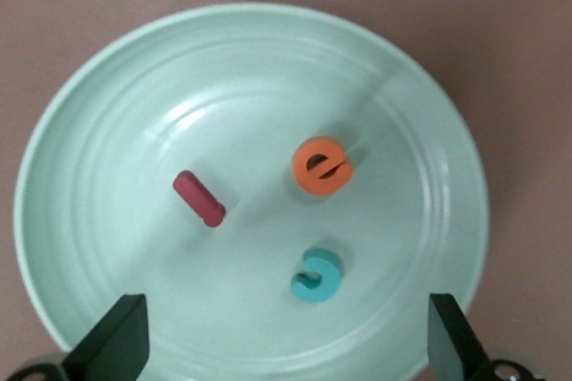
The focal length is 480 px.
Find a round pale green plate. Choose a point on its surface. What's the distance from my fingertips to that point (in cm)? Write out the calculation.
Where the fingertips would meet: pixel (290, 303), depth ~ 16.4 cm
Round pale green plate: pixel (213, 91), depth ~ 20.1 cm
Forward = object depth - fingertip depth = 20.1 - 16.4 = 3.7 cm
Right of the fingertips ~ -3.5 cm
Down from the fingertips ~ -7.6 cm
Total distance = sqrt(forward**2 + right**2 + down**2) = sqrt(3.7**2 + (-3.5)**2 + (-7.6)**2) = 9.1 cm
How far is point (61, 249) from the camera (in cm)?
20.4
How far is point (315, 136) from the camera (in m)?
0.21
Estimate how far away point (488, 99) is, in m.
0.22
